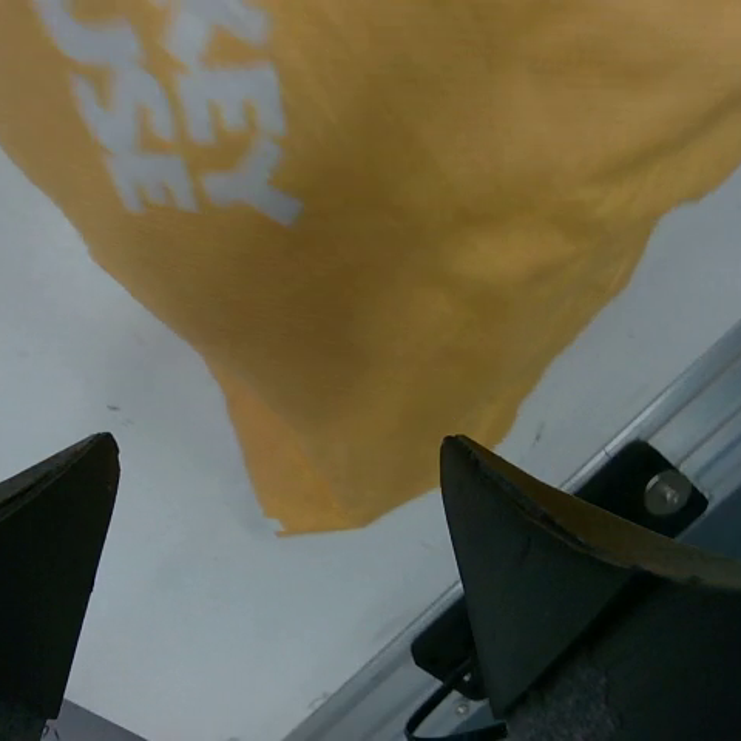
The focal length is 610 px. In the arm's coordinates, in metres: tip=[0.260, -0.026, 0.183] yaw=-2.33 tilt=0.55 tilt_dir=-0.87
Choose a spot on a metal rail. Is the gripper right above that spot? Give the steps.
Metal rail: at (721, 417)
Spot straight below the gripper: (273, 313)
Gap right in the picture ≈ 0.254 m
Gap up in the picture ≈ -0.068 m
Picture right, in the arm's axes = (cos(yaw), sin(yaw)) = (cos(-2.33), sin(-2.33)) = (-0.688, -0.725)
Picture up, in the arm's axes = (-sin(yaw), cos(yaw)) = (0.725, -0.688)
Move = gap right × picture right + gap up × picture up = 0.254 × (-0.688, -0.725) + (-0.068) × (0.725, -0.688) = (-0.224, -0.137) m
Target = tip + move = (0.260, -0.026) + (-0.224, -0.137) = (0.036, -0.163) m
Distance to move = √((-0.224)² + (-0.137)²) = 0.263 m
Lined up (within 0.02 m)? 0.263 ≥ 0.02, so no
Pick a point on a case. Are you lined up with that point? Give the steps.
Case: at (428, 232)
Spot straight below the gripper: (273, 313)
Gap right in the picture ≈ 0.072 m
Gap up in the picture ≈ 0.036 m
Picture right, in the arm's axes = (cos(yaw), sin(yaw)) = (cos(-2.33), sin(-2.33)) = (-0.688, -0.725)
Picture up, in the arm's axes = (-sin(yaw), cos(yaw)) = (0.725, -0.688)
Move = gap right × picture right + gap up × picture up = 0.072 × (-0.688, -0.725) + 0.036 × (0.725, -0.688) = (-0.023, -0.077) m
Target = tip + move = (0.260, -0.026) + (-0.023, -0.077) = (0.237, -0.103) m
Distance to move = √((-0.023)² + (-0.077)²) = 0.080 m
Lined up (within 0.02 m)? 0.080 ≥ 0.02, so no
